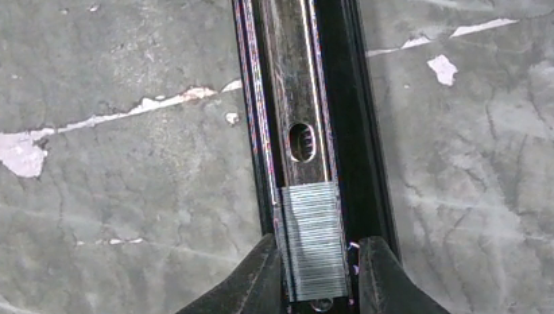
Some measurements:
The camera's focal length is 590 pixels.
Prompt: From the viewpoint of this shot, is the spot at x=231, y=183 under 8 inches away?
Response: yes

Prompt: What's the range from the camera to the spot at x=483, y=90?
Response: 6.1 inches

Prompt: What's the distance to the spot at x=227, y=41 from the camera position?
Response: 6.7 inches

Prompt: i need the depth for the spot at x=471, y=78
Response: 6.1 inches

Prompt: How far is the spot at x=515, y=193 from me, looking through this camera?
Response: 6.0 inches

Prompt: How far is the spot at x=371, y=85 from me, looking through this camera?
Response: 6.3 inches

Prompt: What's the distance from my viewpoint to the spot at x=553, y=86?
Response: 5.9 inches

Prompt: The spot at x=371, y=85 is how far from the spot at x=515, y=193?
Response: 1.9 inches

